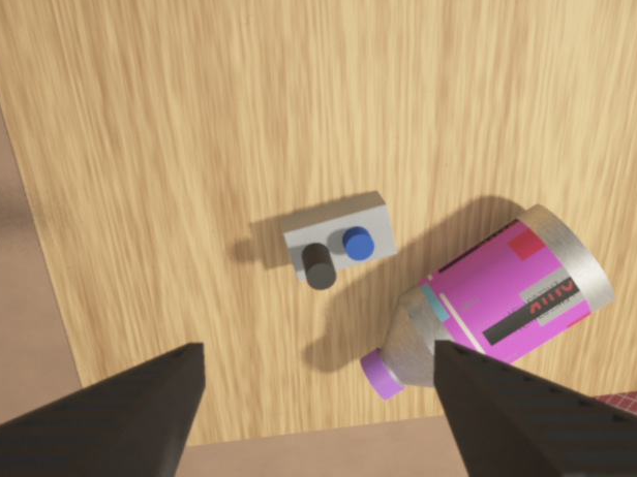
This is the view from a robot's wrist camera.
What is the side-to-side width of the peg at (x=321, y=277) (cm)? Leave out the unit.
1.7
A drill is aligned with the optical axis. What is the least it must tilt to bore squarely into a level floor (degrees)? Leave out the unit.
26
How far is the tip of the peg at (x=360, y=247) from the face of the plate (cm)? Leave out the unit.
1.1
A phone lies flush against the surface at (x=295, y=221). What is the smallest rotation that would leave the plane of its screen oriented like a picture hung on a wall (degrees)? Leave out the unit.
0
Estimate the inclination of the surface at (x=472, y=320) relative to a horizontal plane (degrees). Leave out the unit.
36
